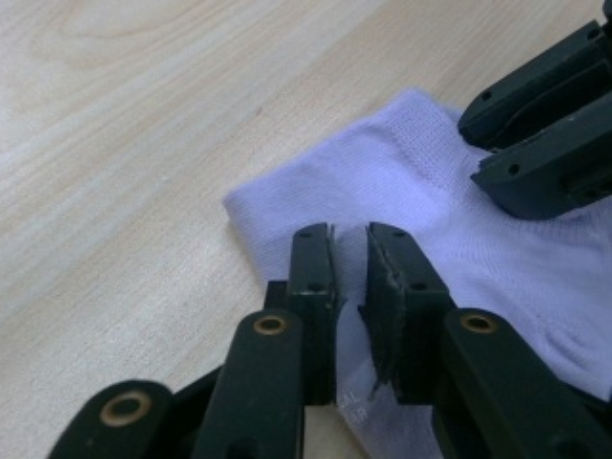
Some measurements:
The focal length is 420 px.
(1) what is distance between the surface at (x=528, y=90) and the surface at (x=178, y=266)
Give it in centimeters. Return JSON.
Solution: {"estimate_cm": 10.8}
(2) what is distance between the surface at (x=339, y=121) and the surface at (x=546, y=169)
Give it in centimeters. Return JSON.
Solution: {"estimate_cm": 6.7}
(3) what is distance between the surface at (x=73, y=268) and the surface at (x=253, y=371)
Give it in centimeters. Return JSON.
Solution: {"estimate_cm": 8.2}
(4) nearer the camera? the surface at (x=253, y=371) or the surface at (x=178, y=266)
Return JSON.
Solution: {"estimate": "surface at (x=253, y=371)"}
